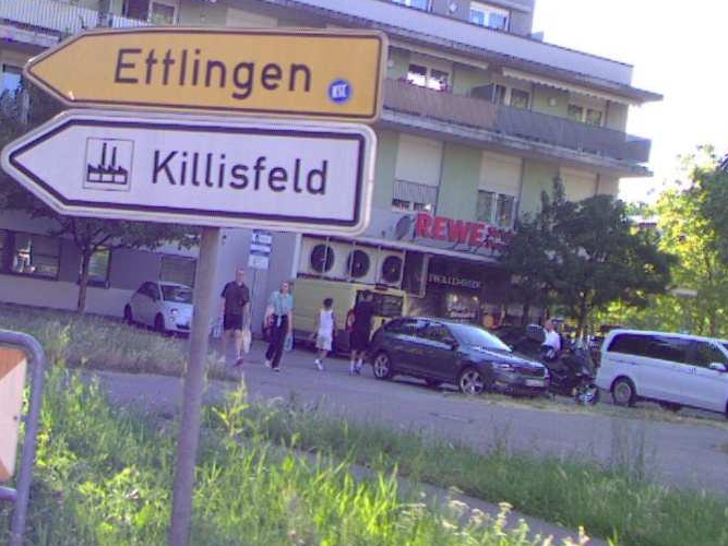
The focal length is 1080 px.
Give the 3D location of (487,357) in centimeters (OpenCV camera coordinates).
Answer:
(230, 159, 2194)

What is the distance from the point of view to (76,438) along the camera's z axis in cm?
628

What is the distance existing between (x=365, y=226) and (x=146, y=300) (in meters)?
28.1

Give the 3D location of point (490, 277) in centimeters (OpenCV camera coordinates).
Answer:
(466, 17, 4361)

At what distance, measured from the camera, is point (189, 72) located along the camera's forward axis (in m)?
34.6

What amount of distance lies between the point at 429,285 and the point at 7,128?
93.4 feet

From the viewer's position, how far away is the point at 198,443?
6.55 metres

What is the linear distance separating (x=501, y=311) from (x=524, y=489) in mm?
34965

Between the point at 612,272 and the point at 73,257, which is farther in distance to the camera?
the point at 612,272

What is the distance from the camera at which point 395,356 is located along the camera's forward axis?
23555mm

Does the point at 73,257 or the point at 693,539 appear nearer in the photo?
the point at 693,539

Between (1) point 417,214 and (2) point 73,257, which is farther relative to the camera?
(2) point 73,257

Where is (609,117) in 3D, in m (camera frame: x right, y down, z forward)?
(9.56, -6.04, 46.51)

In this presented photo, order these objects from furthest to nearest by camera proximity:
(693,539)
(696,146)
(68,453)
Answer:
(696,146) > (693,539) > (68,453)

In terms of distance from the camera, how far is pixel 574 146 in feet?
142

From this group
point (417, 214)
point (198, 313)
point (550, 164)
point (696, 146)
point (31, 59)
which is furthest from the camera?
point (696, 146)

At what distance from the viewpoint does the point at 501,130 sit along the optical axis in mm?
41700

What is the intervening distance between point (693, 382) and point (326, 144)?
24094 mm

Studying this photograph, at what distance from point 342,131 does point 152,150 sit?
0.74 metres

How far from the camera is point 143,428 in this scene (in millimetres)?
7105

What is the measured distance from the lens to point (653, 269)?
133ft

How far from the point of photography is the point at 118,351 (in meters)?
16.5

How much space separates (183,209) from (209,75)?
31.9 metres
